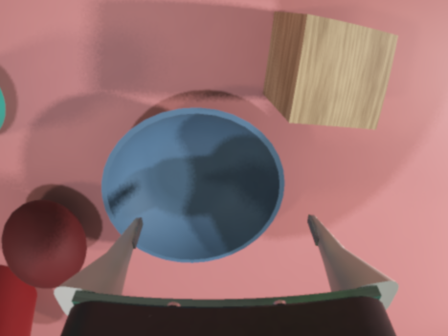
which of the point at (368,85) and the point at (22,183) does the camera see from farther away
point at (22,183)
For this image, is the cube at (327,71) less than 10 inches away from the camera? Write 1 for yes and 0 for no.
1
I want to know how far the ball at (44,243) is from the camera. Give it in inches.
5.9
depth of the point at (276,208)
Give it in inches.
7.1
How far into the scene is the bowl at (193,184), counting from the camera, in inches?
7.6
